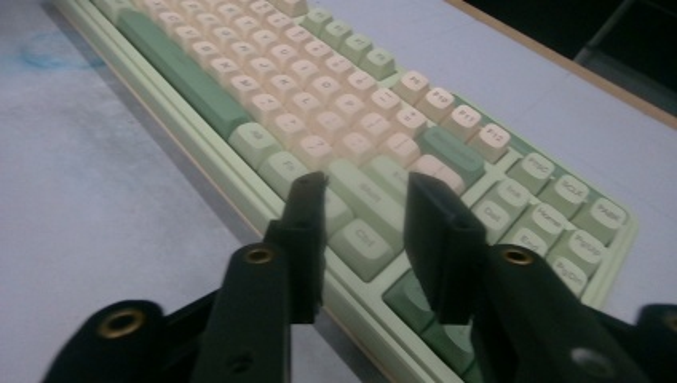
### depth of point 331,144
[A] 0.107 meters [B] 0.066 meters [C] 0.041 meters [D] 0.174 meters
D

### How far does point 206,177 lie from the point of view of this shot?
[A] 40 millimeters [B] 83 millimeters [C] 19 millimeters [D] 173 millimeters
D

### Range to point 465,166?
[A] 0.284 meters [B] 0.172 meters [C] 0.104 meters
B

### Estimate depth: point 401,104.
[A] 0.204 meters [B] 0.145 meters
A

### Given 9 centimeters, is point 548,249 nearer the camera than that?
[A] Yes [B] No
B

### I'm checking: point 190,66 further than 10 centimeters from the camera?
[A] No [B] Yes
B

